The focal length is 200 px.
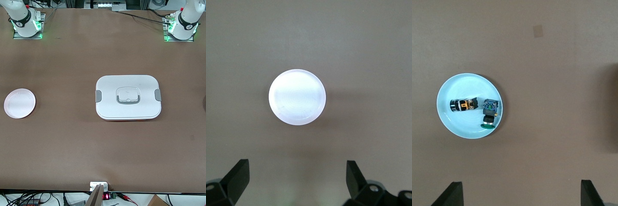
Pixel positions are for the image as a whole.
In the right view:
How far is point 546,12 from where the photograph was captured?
505 mm

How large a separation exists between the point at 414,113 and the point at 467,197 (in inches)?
12.02

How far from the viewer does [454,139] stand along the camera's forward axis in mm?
608

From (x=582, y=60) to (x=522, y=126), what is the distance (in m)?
0.244

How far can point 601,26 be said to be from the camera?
0.490 m

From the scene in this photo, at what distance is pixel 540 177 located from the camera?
0.589 m

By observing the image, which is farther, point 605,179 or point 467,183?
point 467,183

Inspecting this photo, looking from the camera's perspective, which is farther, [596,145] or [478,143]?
[478,143]

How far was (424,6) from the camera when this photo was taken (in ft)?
1.804

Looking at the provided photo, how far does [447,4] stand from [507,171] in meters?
0.486

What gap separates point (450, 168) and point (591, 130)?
0.439m

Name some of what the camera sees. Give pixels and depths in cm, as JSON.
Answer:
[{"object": "light blue plate", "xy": [454, 125], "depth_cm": 59.3}, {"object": "orange switch", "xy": [463, 104], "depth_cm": 54.5}, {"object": "green-capped switch", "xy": [488, 115], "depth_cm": 55.0}]

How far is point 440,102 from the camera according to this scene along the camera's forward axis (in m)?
0.579

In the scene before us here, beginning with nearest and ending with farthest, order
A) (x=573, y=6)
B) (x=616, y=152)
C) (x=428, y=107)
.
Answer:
(x=573, y=6) → (x=616, y=152) → (x=428, y=107)

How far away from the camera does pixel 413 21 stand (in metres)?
0.561

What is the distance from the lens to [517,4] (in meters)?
0.513

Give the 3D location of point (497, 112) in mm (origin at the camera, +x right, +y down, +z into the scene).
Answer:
(-46, 28, 557)

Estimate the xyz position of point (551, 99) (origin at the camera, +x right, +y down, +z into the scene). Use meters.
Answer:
(0.102, -0.010, 0.543)
